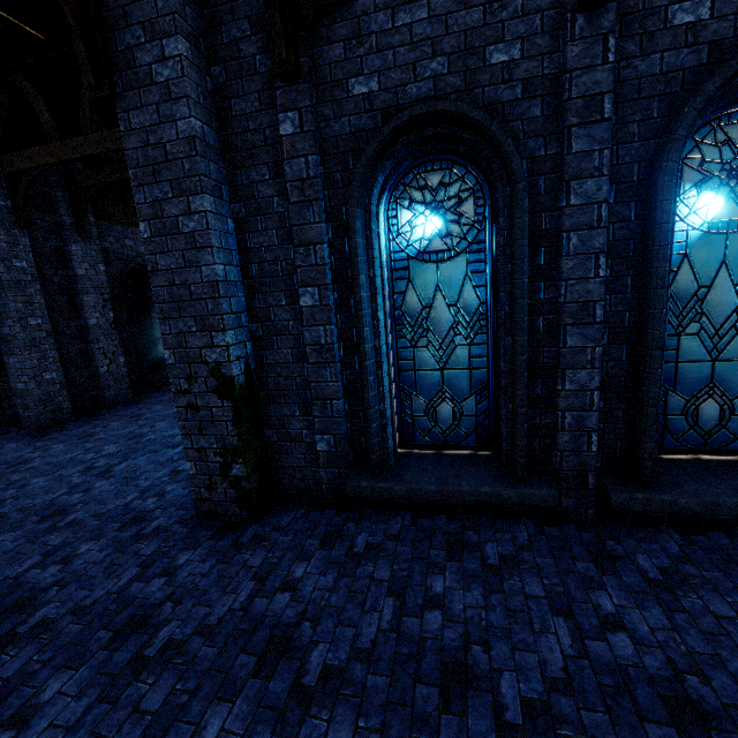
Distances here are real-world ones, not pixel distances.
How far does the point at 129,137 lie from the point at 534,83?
4.41 m

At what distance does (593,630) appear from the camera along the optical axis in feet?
10.2

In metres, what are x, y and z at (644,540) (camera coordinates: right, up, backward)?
(3.05, -1.90, -4.09)

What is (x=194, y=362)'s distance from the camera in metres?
4.66

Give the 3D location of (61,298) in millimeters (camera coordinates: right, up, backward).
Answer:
(-8992, 2075, -10797)

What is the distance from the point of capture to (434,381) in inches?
194

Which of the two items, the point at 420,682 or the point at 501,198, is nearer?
the point at 420,682

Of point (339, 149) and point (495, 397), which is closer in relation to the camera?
point (339, 149)

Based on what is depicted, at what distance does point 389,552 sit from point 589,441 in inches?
103

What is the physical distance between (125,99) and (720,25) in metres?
5.90

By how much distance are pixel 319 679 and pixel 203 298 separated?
3972 mm

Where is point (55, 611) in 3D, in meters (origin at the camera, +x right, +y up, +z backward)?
(-3.21, -2.49, -3.78)

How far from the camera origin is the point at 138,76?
404cm

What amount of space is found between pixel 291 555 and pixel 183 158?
468 centimetres

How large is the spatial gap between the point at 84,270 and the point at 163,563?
10626 mm

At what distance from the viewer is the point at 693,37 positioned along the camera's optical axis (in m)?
3.32

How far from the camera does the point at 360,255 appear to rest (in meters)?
4.16

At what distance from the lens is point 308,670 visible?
297 centimetres

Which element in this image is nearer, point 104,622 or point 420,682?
point 420,682

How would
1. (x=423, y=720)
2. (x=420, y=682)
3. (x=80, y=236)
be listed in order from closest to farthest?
1. (x=423, y=720)
2. (x=420, y=682)
3. (x=80, y=236)

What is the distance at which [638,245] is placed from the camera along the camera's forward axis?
12.3ft

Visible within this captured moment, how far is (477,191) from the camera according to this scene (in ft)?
14.2

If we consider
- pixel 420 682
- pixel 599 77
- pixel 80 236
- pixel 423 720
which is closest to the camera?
pixel 423 720
